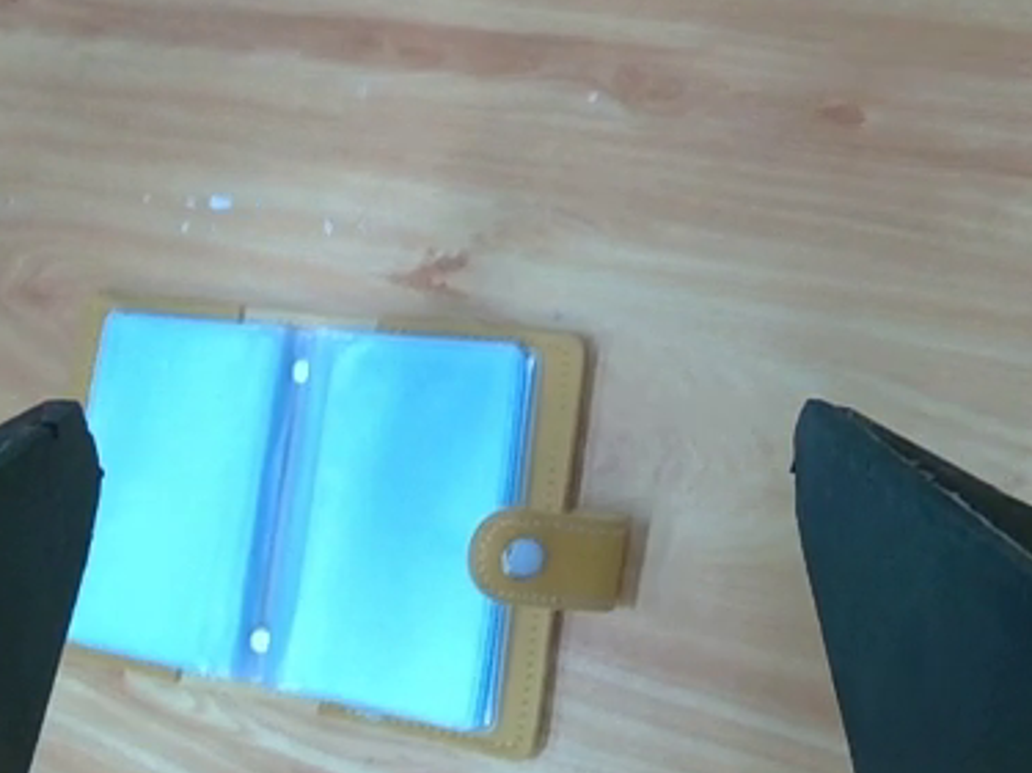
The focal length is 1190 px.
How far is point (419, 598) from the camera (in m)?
0.29
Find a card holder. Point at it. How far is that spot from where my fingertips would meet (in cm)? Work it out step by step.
Where the fingertips would meet: at (394, 439), depth ≈ 14.9 cm
Card holder: at (345, 557), depth ≈ 30.4 cm
Ahead = object depth − fingertip depth = 30.4 − 14.9 = 15.5 cm
Right of the fingertips ≈ -1.9 cm
Down from the fingertips ≈ 4.9 cm
Distance = √(ahead² + right² + down²) = √(15.5² + (-1.9)² + 4.9²) = 16.4 cm
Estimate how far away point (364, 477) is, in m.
0.31
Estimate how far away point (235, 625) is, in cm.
31.2
